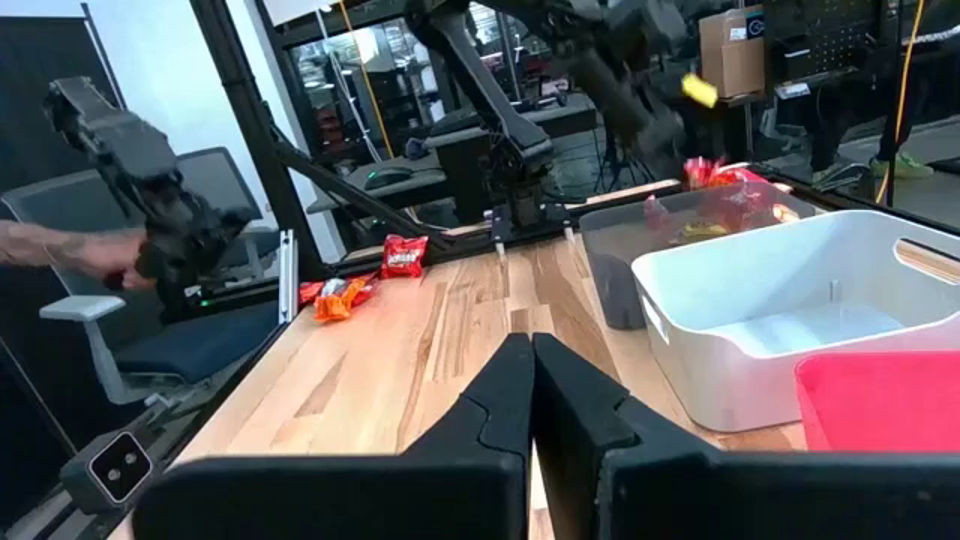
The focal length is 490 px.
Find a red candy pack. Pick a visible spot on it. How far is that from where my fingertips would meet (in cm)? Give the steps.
Where the fingertips would meet: pixel (536, 354), depth ≈ 10.9 cm
Red candy pack: pixel (405, 249), depth ≈ 75.9 cm
Forward = object depth - fingertip depth = 75.9 - 10.9 = 65.0 cm
Right of the fingertips ≈ -14.0 cm
Down from the fingertips ≈ -5.1 cm
Straight-line distance = √(forward² + right² + down²) = √(65.0² + (-14.0)² + (-5.1)²) = 66.7 cm
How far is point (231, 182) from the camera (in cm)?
308.6
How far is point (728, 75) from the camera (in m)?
2.215
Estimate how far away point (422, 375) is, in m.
0.474
